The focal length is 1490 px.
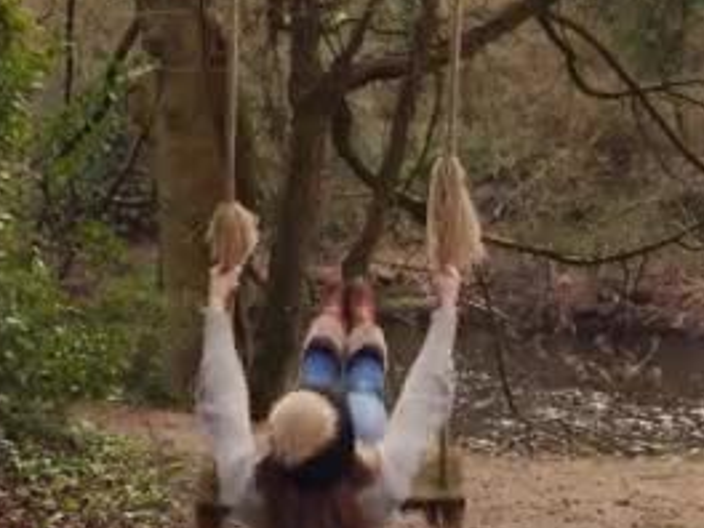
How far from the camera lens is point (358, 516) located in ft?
11.5

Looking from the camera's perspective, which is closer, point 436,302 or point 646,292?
point 436,302

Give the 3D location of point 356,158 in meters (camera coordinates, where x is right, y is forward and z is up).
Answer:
(0.02, 9.23, 0.65)

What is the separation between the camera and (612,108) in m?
14.4

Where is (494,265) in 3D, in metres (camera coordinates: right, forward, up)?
(1.55, 16.19, -0.02)

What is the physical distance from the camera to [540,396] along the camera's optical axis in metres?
13.7

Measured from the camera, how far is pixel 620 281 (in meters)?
18.6

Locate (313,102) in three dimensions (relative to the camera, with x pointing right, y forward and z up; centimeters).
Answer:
(-22, 841, 91)

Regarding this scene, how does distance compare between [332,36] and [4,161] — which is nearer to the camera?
[4,161]

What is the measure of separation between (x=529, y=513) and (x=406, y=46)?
10.5ft

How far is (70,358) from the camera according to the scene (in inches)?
251

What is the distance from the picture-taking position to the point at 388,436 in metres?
3.65

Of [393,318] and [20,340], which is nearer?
[20,340]

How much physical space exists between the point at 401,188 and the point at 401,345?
13.7 ft

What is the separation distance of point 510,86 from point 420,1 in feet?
15.8

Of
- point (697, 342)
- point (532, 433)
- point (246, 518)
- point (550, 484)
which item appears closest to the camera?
point (246, 518)

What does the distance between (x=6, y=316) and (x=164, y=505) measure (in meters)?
1.04

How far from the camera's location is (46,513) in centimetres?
584

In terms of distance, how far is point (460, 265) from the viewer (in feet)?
13.3

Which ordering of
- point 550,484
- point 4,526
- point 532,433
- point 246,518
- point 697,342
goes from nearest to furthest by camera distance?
point 246,518
point 4,526
point 550,484
point 532,433
point 697,342

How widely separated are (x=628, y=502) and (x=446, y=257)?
3.65 meters

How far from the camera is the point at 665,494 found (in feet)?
25.1

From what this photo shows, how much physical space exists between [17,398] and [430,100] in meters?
6.49
